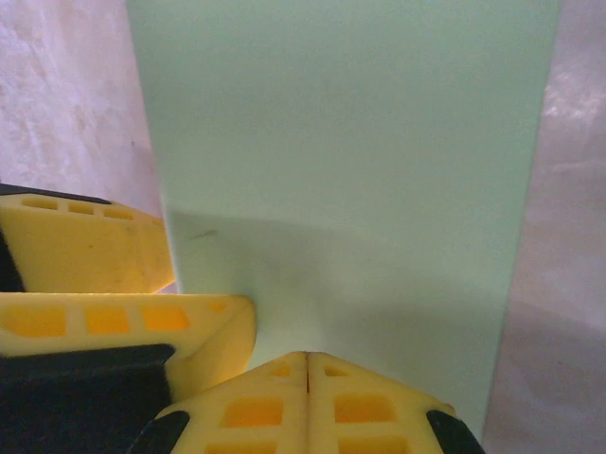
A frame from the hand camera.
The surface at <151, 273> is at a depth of 13.7cm.
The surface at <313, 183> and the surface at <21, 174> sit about 38.8cm from each other.
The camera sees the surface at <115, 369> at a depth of 6.0cm.
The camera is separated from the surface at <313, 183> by 8.7cm.
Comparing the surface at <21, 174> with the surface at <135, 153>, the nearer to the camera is the surface at <135, 153>.
